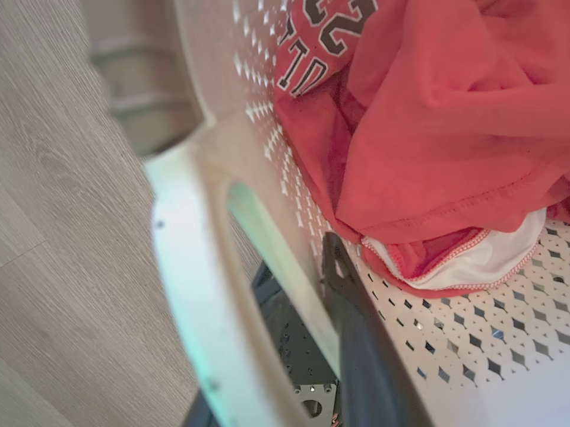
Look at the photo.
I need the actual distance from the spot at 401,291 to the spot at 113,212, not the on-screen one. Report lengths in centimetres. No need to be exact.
36 centimetres.
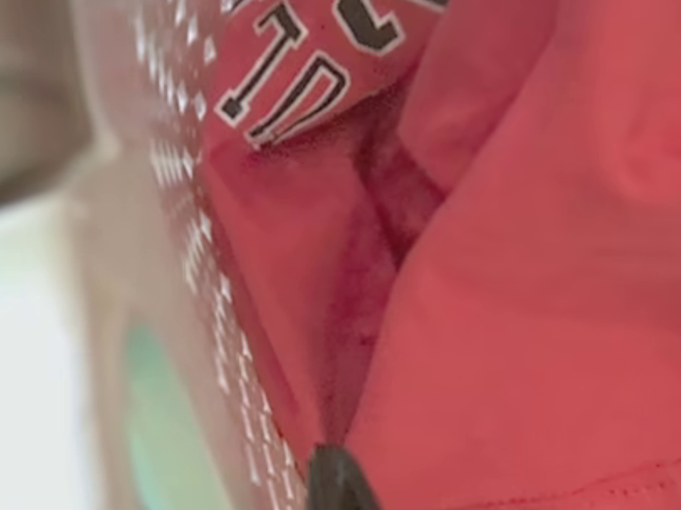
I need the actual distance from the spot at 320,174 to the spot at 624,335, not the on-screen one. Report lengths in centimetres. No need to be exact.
6 centimetres.
